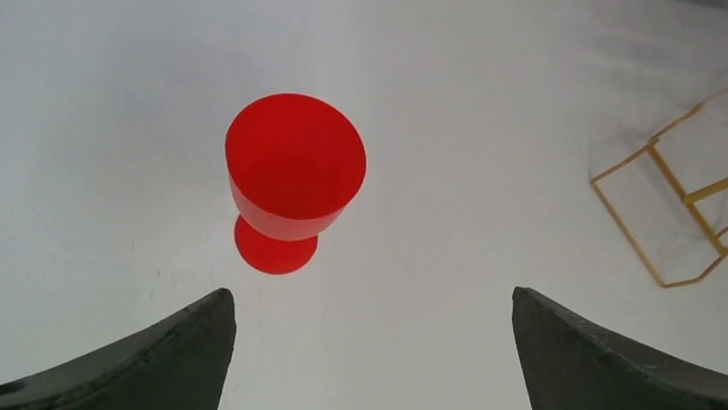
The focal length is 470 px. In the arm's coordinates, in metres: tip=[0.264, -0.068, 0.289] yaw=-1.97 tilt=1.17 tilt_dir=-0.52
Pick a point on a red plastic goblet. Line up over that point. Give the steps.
Red plastic goblet: pixel (294, 150)
Where the gripper would land: (292, 348)
Offset right in the picture ≈ -0.016 m
Offset up in the picture ≈ 0.119 m
Picture right, in the arm's axes = (cos(yaw), sin(yaw)) = (cos(-1.97), sin(-1.97)) = (-0.389, -0.921)
Picture up, in the arm's axes = (-sin(yaw), cos(yaw)) = (0.921, -0.389)
Move = offset right × picture right + offset up × picture up = -0.016 × (-0.389, -0.921) + 0.119 × (0.921, -0.389) = (0.116, -0.032) m
New position = tip + move = (0.264, -0.068) + (0.116, -0.032) = (0.380, -0.100) m
Distance to move = √(0.116² + (-0.032)²) = 0.120 m
Already lined up (within 0.02 m)? 0.120 ≥ 0.02, so no
